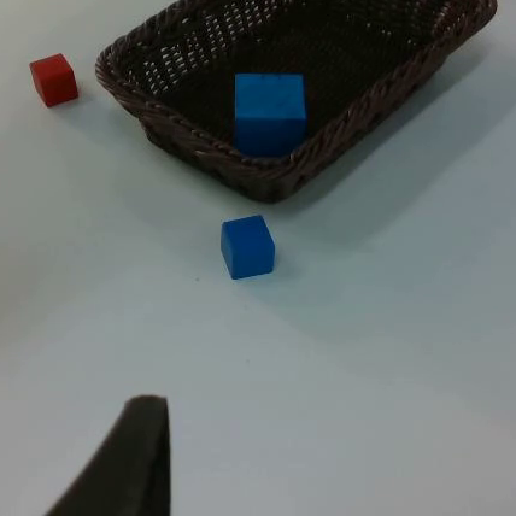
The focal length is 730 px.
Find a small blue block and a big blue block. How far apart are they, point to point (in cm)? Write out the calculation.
Small blue block: at (247, 247), depth ≈ 48.2 cm
Big blue block: at (269, 99), depth ≈ 52.0 cm
Difference across the image ≈ 10.6 cm
Depth difference = 52.0 − 48.2 = 3.8 cm
Distance = √(difference across the image² + depth difference²) = √(10.6² + 3.8²) = 11.3 cm
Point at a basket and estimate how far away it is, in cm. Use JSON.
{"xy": [355, 15], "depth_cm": 67.9}
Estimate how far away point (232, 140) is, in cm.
57.6
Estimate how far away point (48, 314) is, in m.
0.482
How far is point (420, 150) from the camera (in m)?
0.580
